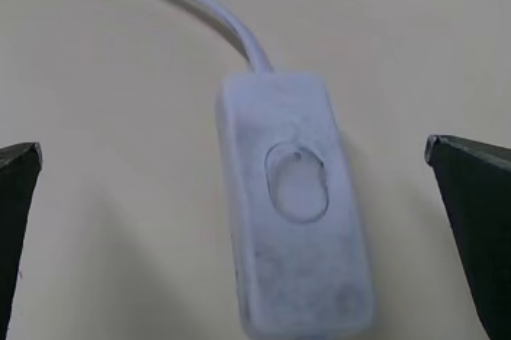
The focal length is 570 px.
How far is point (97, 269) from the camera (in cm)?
13.1
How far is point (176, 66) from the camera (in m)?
0.160
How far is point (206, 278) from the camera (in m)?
0.132
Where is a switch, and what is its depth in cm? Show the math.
Position in the image: (295, 202)
Edge pixels: (292, 144), (301, 221)
Size in the image = √((301 − 292)² + (221 − 144)²) = 78 px
True size ≈ 1.6 cm
Depth = focal length × true size / size in the image = 570 × 1.6 / 78 = 11.7 cm
